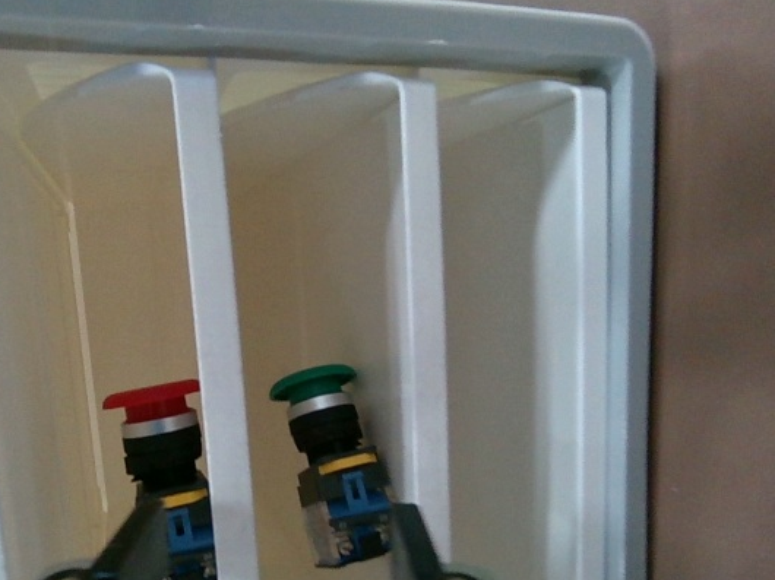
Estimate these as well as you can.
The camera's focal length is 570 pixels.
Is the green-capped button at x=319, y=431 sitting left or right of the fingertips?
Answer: right
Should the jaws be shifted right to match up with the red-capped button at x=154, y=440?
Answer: no
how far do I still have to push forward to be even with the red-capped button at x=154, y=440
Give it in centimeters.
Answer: 5.0 cm
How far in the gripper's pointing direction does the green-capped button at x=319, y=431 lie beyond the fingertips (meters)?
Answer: 0.067 m
